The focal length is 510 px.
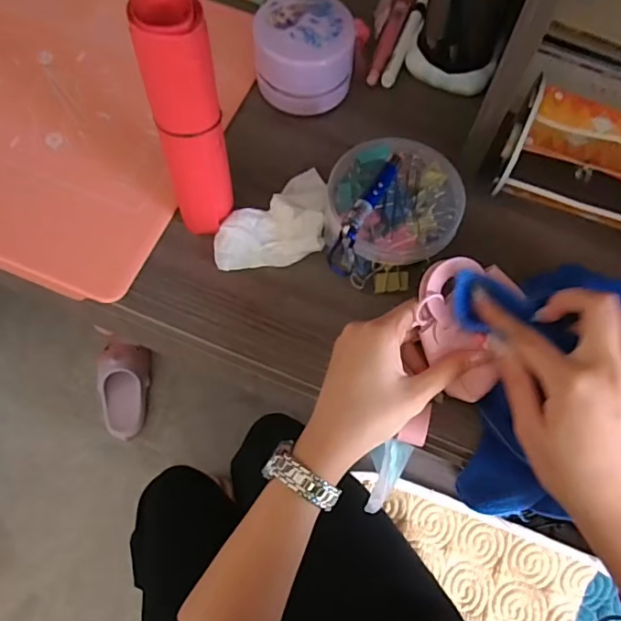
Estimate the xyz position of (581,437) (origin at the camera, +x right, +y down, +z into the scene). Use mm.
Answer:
(156, 74, 287)

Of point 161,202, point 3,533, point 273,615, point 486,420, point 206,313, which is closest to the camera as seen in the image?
point 273,615

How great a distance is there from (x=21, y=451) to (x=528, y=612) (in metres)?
1.058

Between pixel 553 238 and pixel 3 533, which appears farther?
pixel 3 533

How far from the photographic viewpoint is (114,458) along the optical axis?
105.7 cm

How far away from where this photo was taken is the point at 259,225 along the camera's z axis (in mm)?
417

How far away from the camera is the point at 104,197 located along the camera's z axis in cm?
44.7

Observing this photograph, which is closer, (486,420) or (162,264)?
(486,420)

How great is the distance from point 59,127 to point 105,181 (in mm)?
69

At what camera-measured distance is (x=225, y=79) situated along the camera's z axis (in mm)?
511

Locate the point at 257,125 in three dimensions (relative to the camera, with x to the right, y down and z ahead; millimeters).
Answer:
(-46, -155, 473)

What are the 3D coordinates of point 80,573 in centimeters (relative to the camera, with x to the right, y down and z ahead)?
(-47.5, 54.3, 98.2)

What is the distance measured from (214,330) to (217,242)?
0.234ft

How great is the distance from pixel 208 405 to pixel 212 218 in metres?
0.791

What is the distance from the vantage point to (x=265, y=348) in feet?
1.283

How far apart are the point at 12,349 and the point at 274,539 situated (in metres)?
1.083

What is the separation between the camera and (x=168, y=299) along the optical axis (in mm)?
402

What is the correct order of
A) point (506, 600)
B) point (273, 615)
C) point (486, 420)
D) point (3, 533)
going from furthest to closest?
point (3, 533), point (506, 600), point (486, 420), point (273, 615)

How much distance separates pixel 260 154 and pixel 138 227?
0.122 metres

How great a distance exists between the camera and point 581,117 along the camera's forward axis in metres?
0.389

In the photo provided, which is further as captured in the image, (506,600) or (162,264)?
(506,600)

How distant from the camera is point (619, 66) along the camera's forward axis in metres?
0.465

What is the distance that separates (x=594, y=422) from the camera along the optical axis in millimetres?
285
